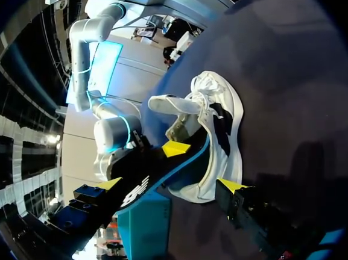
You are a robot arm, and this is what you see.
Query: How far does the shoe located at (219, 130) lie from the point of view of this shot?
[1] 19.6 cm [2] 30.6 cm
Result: 1
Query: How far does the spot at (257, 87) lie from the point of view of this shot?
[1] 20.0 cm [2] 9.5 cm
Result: 1
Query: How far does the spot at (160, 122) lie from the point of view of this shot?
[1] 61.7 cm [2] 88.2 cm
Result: 1
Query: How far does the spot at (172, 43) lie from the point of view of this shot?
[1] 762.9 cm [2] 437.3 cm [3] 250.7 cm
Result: 3
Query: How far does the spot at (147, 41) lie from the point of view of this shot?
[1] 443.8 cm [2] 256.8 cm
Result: 2
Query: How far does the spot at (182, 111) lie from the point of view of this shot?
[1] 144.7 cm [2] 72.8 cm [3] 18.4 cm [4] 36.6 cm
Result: 3
